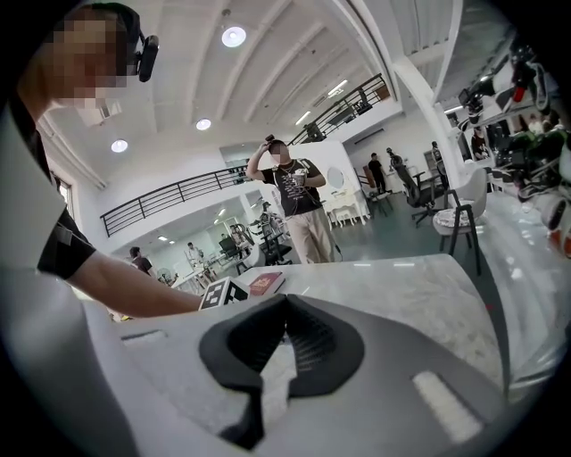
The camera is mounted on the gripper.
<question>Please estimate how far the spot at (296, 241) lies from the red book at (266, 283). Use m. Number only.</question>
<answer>0.86</answer>
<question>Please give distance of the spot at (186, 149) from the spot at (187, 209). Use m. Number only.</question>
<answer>2.65</answer>
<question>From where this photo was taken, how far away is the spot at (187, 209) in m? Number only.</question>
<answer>4.35</answer>
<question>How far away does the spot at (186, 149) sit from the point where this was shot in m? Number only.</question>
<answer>4.42</answer>
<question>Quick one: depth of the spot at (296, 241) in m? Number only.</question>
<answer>1.44</answer>
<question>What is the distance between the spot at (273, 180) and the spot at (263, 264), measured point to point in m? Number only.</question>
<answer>1.05</answer>
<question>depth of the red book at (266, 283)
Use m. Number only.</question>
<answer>0.62</answer>
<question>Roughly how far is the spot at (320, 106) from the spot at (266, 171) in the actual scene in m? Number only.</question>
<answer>8.45</answer>
